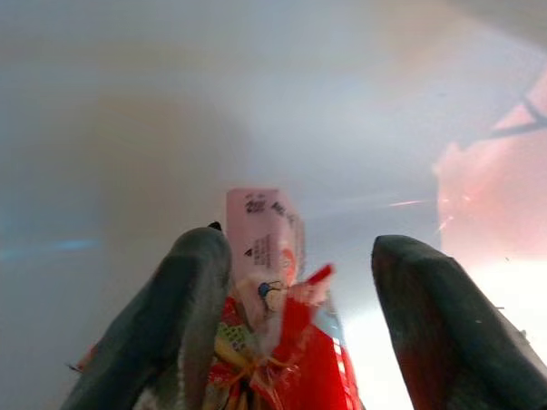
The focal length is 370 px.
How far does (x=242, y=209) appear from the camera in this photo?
0.402 ft

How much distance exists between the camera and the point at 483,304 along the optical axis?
6.3 cm

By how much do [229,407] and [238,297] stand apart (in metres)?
0.03

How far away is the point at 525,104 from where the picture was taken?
239 mm

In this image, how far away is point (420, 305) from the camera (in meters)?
0.07

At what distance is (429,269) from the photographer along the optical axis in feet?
0.23

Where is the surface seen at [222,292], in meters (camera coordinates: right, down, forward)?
(-0.012, 0.020, 0.085)

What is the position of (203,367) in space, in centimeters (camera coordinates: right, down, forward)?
(-1.4, 3.2, 7.3)

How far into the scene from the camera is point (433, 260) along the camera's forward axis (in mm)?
74

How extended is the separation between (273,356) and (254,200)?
0.167ft

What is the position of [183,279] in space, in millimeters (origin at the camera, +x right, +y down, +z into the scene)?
(-17, 14, 69)

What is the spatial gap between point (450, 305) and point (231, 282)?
0.196 feet

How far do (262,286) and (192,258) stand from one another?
39 millimetres

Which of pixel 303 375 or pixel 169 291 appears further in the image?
pixel 303 375

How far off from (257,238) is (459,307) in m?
0.07

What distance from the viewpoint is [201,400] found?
7.4 cm

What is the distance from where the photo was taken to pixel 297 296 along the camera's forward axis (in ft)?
0.34

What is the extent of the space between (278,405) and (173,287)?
1.80 inches

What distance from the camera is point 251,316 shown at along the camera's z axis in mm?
103
